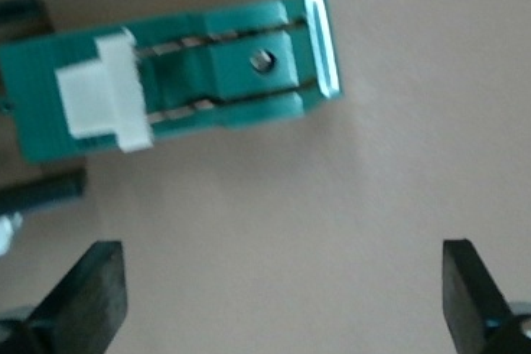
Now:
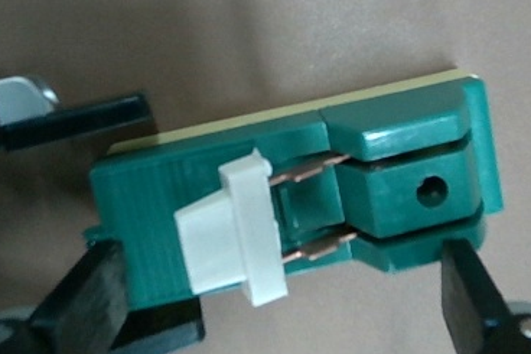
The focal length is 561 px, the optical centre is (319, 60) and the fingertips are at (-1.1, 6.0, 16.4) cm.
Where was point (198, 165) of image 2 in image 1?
[83, 44]
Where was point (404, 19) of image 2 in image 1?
out of view
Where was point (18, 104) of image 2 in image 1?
out of view
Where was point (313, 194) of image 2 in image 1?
[177, 70]
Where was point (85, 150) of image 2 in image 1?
out of view
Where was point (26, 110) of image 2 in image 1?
out of view
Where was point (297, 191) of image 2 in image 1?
[163, 66]
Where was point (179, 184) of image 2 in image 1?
[68, 60]
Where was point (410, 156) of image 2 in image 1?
[248, 35]
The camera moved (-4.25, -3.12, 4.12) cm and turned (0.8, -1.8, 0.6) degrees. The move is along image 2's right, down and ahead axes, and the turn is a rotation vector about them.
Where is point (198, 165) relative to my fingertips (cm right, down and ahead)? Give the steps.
Same point in image 1: (83, 44)
Lens distortion: small
With the camera's turn undone = (83, 44) rotated by (-0.8, 1.8, -0.6) degrees = (103, 54)
Parallax in y = 54 - 165 = -111 px
Pixels from centre = 54 - 60 = -6 px
Depth = (focal length · move down - pixels from centre · move ahead) / parallax = (561 · (-3.12) - (-6) · 4.12) / (-111) = (-1750.32 - (-24.72)) / (-111) = -1725.6 / (-111) = 15.5 cm
Right of the camera = (x - centre x) · depth / focal length = (198 - 319) · 15.5 / 561 = -3.3 cm
Down from the camera = (y - centre y) · depth / focal length = (165 - 60) · 15.5 / 561 = 2.9 cm
From the fingertips = (right, down, depth) - fingertips = (-3.3, 2.9, 15.5) - (-1.1, 6.0, 16.4) = (-2.2, -3.1, -0.9) cm
Is that point where the fingertips would close? no
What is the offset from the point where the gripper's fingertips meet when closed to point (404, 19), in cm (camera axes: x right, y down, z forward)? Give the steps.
Same point in image 1: out of view, so can't triangulate
Estimated depth ≈ 18.9 cm
Right of the camera = (x - centre x) · depth / focal length = (404 - 319) · 18.9 / 561 = 2.9 cm
Down from the camera = (y - centre y) · depth / focal length = (19 - 60) · 18.9 / 561 = -1.4 cm
From the fingertips = (right, down, depth) - fingertips = (2.9, -1.4, 18.9) - (-1.1, 6.0, 16.4) = (4.0, -7.4, 2.5) cm
Is that point where the fingertips would close? no
